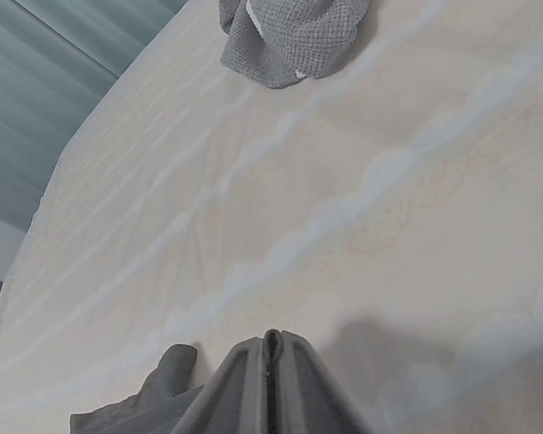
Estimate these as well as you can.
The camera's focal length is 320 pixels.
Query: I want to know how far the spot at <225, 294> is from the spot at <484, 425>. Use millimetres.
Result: The spot at <484, 425> lies at a distance from the spot at <225, 294> of about 124 mm.
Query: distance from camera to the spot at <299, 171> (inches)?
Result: In this image, the depth of the spot at <299, 171> is roughly 6.5 in.
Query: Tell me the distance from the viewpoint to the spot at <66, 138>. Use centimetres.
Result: Measured from the camera, the spot at <66, 138> is 157.2 cm away.
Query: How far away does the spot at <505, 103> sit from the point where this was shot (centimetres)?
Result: The distance between the lens and the spot at <505, 103> is 10.2 cm.
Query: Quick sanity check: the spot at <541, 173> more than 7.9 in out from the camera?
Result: No.
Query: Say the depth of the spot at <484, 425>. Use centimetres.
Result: Seen from the camera, the spot at <484, 425> lies at a depth of 7.2 cm.
